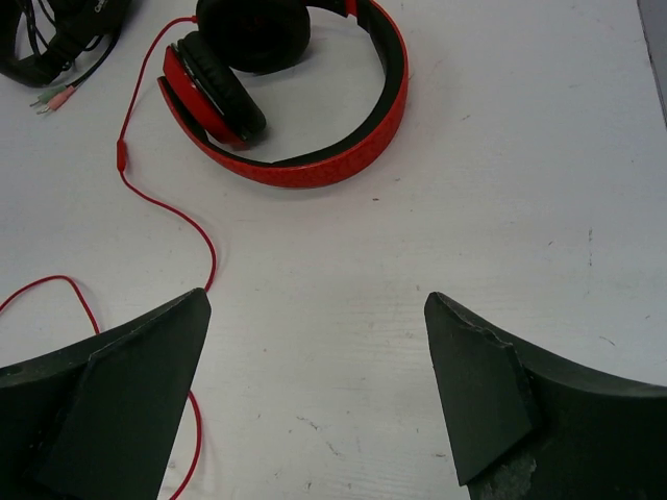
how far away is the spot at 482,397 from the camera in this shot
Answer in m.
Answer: ~0.098 m
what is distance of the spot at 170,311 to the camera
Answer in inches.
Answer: ~4.8 in
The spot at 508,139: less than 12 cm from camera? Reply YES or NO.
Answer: NO
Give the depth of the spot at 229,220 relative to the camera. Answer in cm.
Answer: ~33.2 cm
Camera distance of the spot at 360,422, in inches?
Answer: ~10.1 in
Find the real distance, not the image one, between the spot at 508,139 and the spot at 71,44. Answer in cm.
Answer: ~43.6 cm
